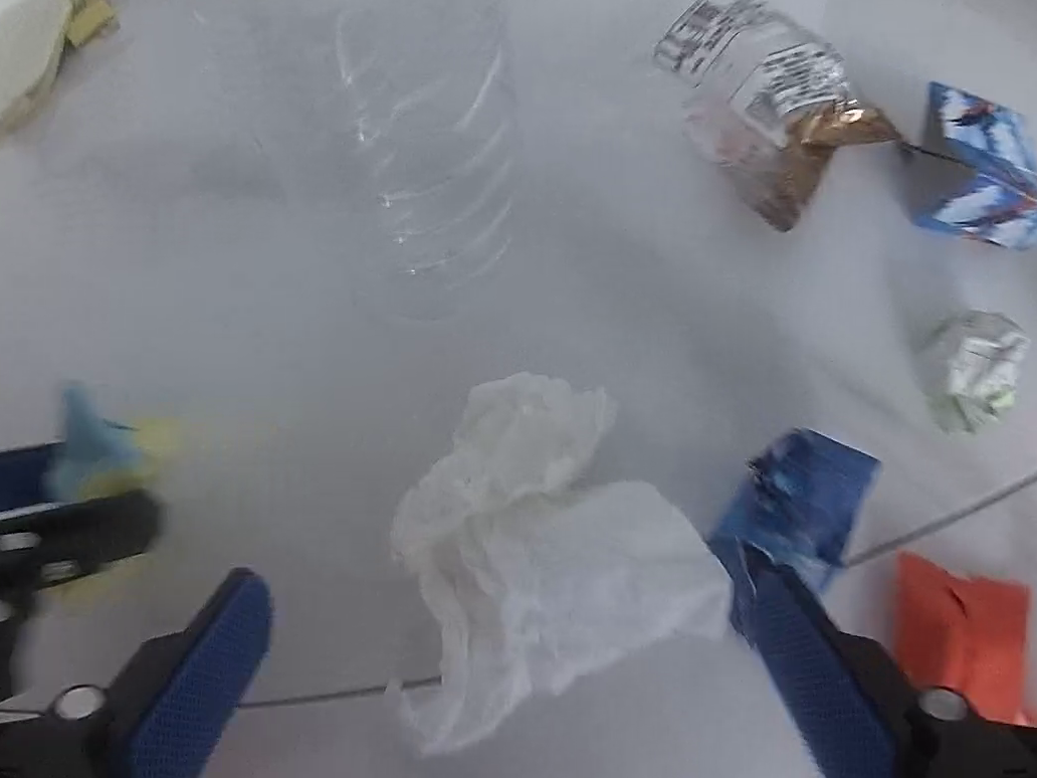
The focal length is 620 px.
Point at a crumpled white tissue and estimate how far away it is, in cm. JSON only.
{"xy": [551, 559], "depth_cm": 13.8}
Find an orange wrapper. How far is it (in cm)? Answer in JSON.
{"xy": [956, 628], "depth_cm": 12.0}
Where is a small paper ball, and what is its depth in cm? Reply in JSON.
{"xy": [973, 367], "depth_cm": 14.9}
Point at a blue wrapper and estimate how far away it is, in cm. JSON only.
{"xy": [803, 507], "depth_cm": 12.9}
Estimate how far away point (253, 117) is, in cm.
26.9
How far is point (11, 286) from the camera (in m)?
0.248
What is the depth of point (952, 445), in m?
0.161
